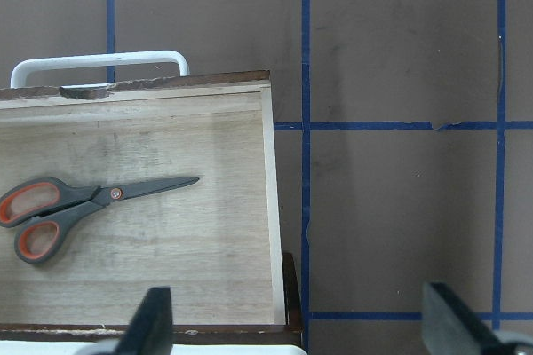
For a straight-on approach to the white bar handle at x=32, y=66, what lateral and vertical repositioning does the gripper need first? I need it in mm. Answer in a sentence. -> Before approaching the white bar handle at x=32, y=66, the arm must first move 228mm left and 106mm up.
What's the camera's distance to the white bar handle at x=32, y=66? I need it in mm. Answer in a sentence. -> The depth at the white bar handle at x=32, y=66 is 381mm.
The scissors at x=45, y=204 closer than 600mm to the fingertips? -> yes
